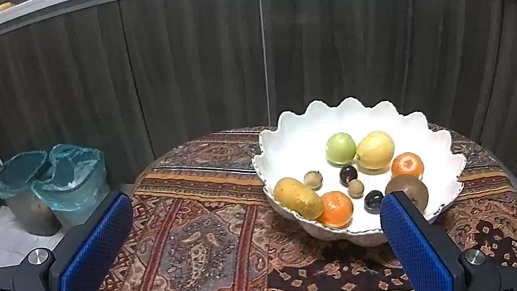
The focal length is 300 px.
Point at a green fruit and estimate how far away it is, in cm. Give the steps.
Position in the image: (339, 149)
Edges: (325, 149), (355, 149)
Size in the image = 355 - 325 = 30 px
True size ≈ 4.5 cm
Depth = focal length * true size / size in the image = 300 * 4.5 / 30 = 45.0 cm
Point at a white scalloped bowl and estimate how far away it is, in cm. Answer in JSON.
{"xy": [293, 149], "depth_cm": 45.8}
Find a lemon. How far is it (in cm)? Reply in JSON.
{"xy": [375, 149], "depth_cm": 40.0}
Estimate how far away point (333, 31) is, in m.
0.82
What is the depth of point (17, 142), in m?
0.97
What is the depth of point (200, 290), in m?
0.27
